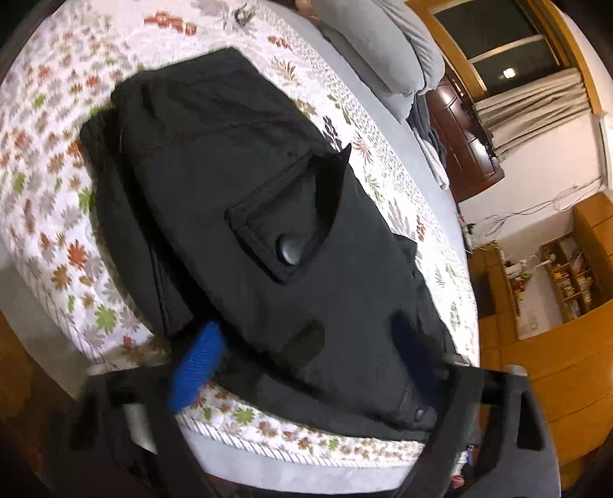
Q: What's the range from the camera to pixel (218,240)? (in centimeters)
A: 10.8
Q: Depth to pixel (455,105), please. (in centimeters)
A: 135.9
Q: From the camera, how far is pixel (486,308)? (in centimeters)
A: 174.1
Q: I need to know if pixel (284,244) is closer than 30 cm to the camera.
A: yes
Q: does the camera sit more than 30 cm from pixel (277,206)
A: no
